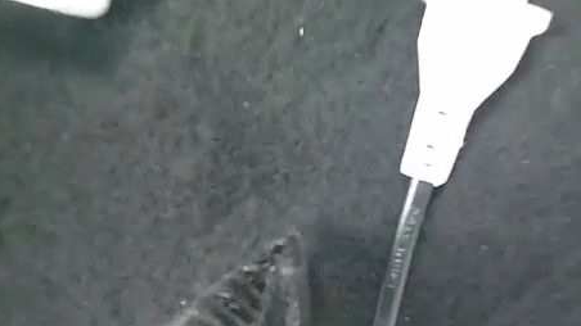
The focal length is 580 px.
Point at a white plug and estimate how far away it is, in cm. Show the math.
Location: (477, 30)
Edge pixels: (424, 14), (512, 72)
Size in pixels = sqrt((512 - 424)^2 + (72 - 14)^2) = 105 px
Physical size: about 2.2 cm
Depth = focal length * physical size / size in pixels = 580 * 2.2 / 105 = 12.2 cm
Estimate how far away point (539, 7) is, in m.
0.12
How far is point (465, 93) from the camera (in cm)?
12.2
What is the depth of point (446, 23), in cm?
11.9
